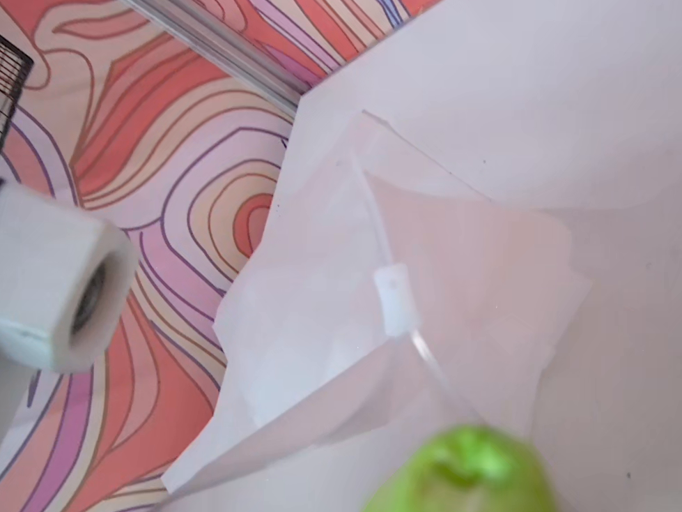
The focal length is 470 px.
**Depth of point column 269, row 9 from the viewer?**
roughly 24.2 inches

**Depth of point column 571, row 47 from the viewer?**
roughly 12.2 inches

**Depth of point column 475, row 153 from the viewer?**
roughly 13.9 inches

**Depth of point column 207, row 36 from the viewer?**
roughly 25.7 inches

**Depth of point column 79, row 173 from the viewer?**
roughly 22.7 inches

